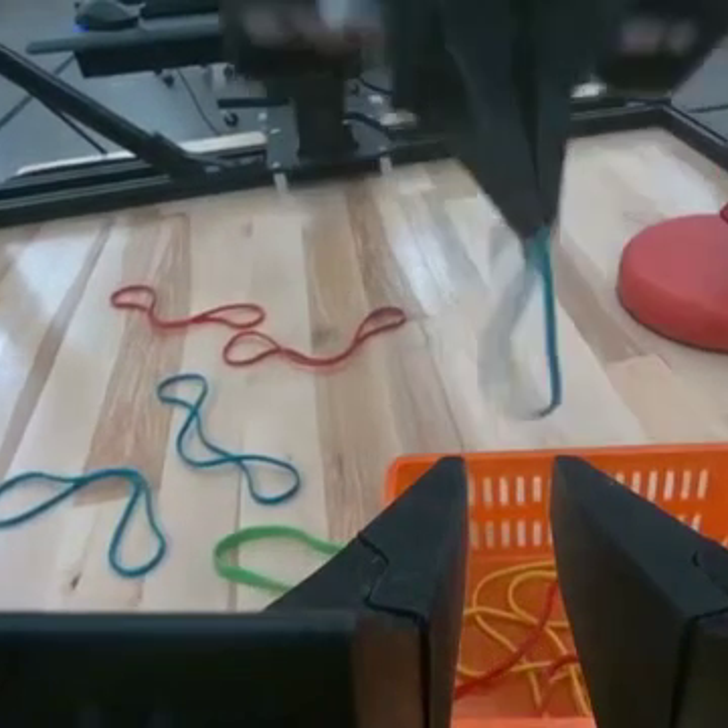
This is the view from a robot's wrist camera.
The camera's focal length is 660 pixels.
lateral/vertical alignment correction for the orange bin at (x=708, y=482)
Options: 3.9 inches to the left and 3.4 inches down | 3.9 inches to the right and 3.4 inches up | 3.9 inches to the left and 3.4 inches up | 3.9 inches to the right and 3.4 inches down
3.9 inches to the right and 3.4 inches down
Report the distance the orange bin at (x=708, y=482) lies ahead of the fingertips along the gripper's heading.
Options: 2.5 inches | 5.8 inches | 3.8 inches | 9.0 inches
5.8 inches
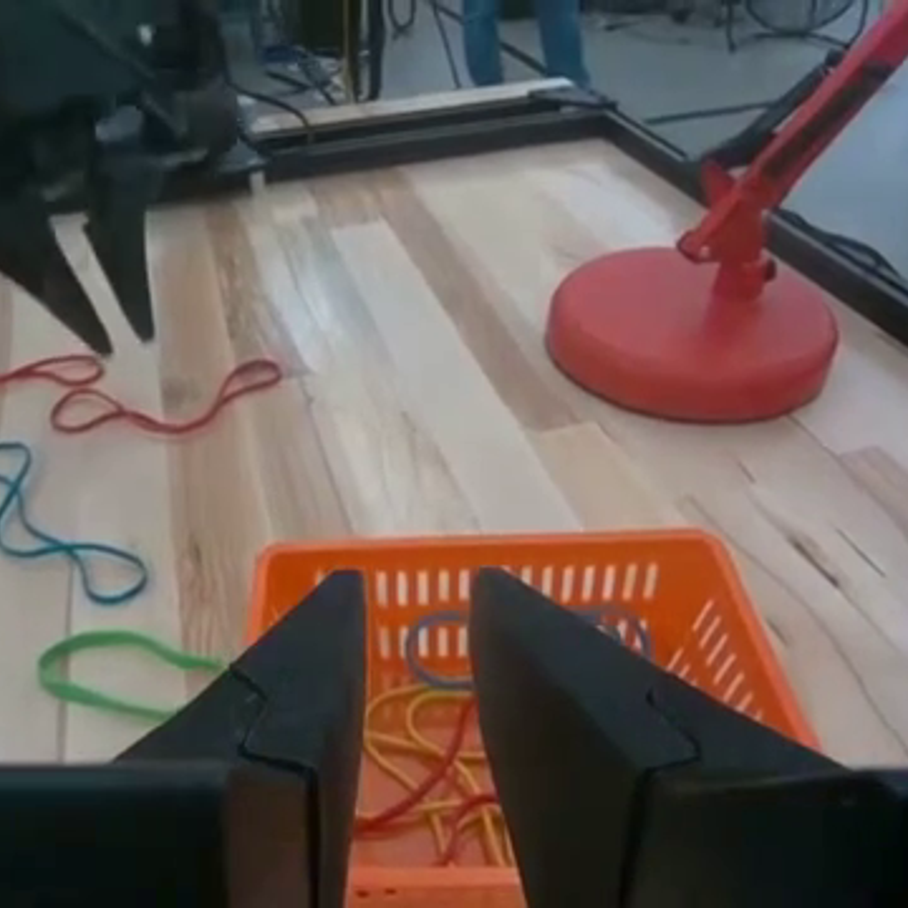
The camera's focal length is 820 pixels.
Report the distance the orange bin at (x=659, y=576) lies ahead of the fingertips along the gripper's heading.
Options: 3.3 inches | 5.9 inches
5.9 inches
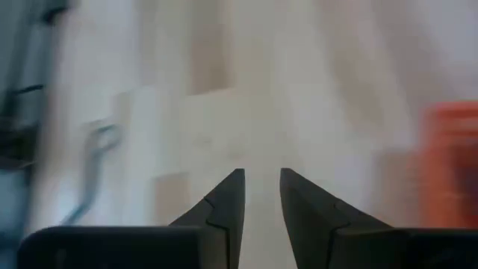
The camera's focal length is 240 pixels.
Report the distance the orange bin at (x=452, y=120) lies ahead of the fingertips along the gripper's heading.
Options: 1.5 inches | 2.2 inches
1.5 inches
